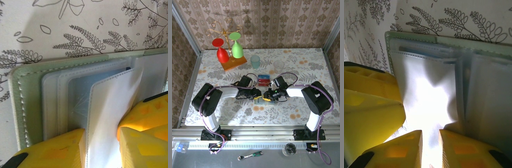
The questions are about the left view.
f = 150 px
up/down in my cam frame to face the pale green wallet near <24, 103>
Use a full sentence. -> In the camera picture, the vertical way to aim at the pale green wallet near <24, 103> is up.
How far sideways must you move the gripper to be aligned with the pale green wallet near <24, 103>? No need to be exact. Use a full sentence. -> The sideways correction needed to align the end effector with the pale green wallet near <24, 103> is 36 mm left.
